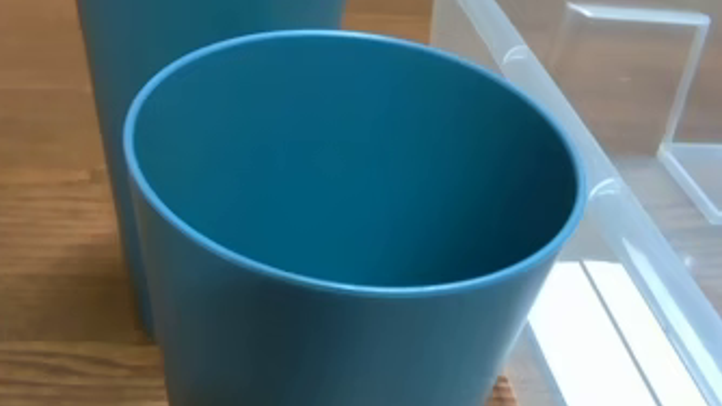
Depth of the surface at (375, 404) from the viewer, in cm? About 13.1 centimeters
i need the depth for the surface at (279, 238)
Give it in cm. About 20.4 centimeters
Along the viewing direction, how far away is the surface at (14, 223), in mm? About 345 millimeters
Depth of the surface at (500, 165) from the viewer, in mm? About 177 millimeters
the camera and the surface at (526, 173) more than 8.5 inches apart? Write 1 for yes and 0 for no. 0
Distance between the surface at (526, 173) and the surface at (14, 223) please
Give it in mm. About 275 millimeters
